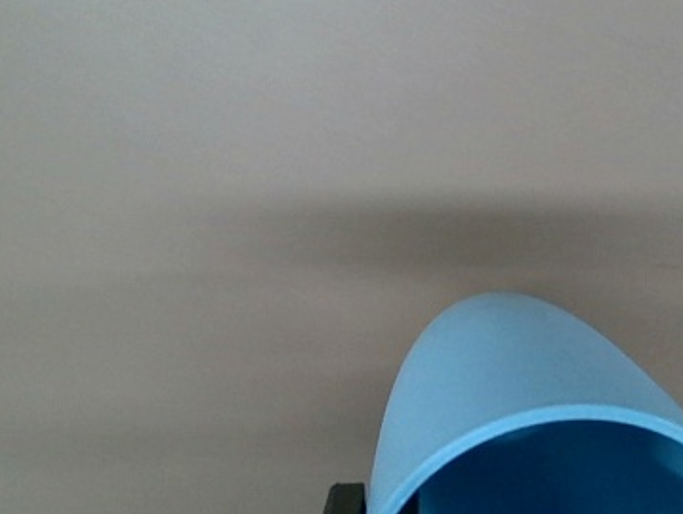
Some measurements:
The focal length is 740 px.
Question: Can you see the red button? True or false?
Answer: false

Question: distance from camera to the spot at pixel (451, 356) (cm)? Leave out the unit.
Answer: 17.2

